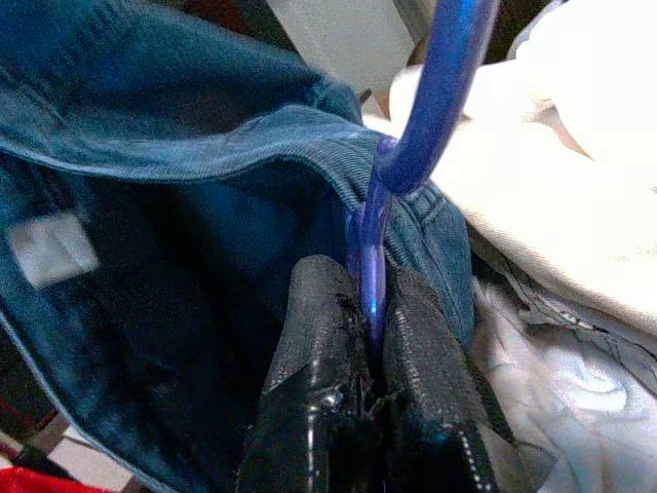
Comparing pixel <374, 378> and pixel <216, 62>, the smaller distance from the camera belongs to pixel <374, 378>.
Comparing pixel <172, 48> and pixel <281, 78>, the smaller distance from the camera belongs to pixel <172, 48>.
Comparing pixel <443, 113> and pixel <520, 157>, the smaller distance from the camera belongs to pixel <443, 113>.
The 3D distance between pixel <216, 62> and pixel <520, 157> comes to 6.3 inches.
